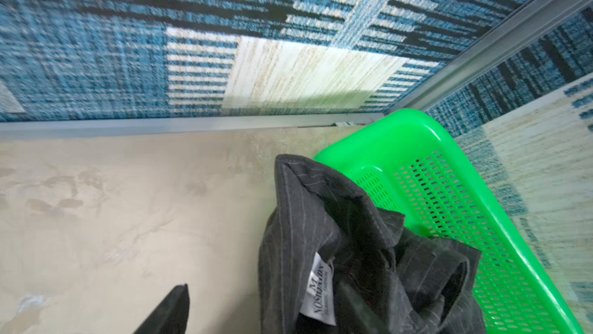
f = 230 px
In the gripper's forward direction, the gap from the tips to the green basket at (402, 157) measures 0.25 metres.
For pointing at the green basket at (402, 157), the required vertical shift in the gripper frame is down.
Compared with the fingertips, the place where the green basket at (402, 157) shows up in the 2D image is higher.
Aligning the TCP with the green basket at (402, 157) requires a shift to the right.
